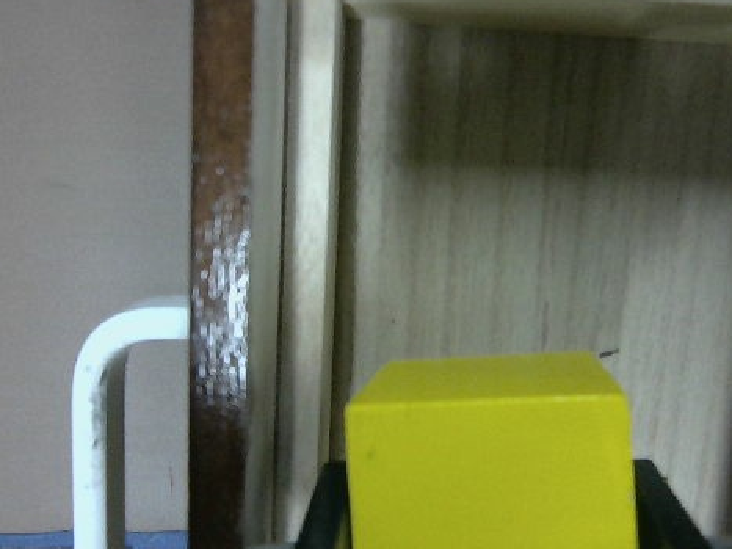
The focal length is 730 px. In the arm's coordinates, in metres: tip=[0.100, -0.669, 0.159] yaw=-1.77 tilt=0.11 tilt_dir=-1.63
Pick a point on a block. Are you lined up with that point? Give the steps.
Block: at (494, 493)
Going straight down, the gripper lands at: (486, 498)
Offset right in the picture: about -0.004 m
Offset up in the picture: about 0.016 m
Picture right, in the arm's axes = (cos(yaw), sin(yaw)) = (cos(-1.77), sin(-1.77)) = (-0.198, -0.980)
Picture up, in the arm's axes = (-sin(yaw), cos(yaw)) = (0.980, -0.198)
Move = offset right * picture right + offset up * picture up = -0.004 * (-0.198, -0.980) + 0.016 * (0.980, -0.198) = (0.016, 0.001) m
New position = tip + move = (0.100, -0.669) + (0.016, 0.001) = (0.116, -0.668) m
Length of the move = sqrt(0.016^2 + 0.001^2) = 0.016 m
Lined up (within 0.02 m)? 0.016 < 0.02, so yes
